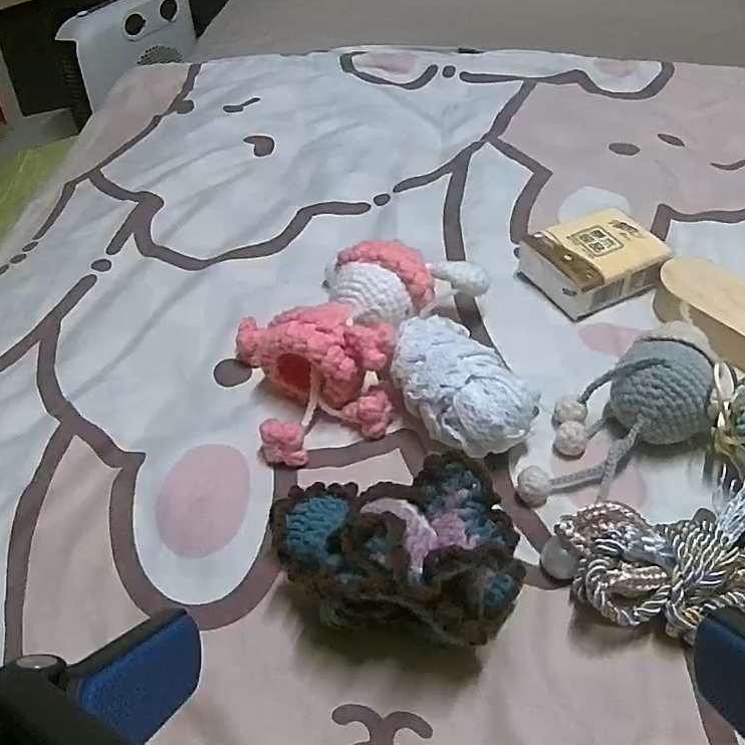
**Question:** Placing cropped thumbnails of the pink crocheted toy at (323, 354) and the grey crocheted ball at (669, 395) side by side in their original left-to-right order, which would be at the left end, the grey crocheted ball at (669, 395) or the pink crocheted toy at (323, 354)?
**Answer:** the pink crocheted toy

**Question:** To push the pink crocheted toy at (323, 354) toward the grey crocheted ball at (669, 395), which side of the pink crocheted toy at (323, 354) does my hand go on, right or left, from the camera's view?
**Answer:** left

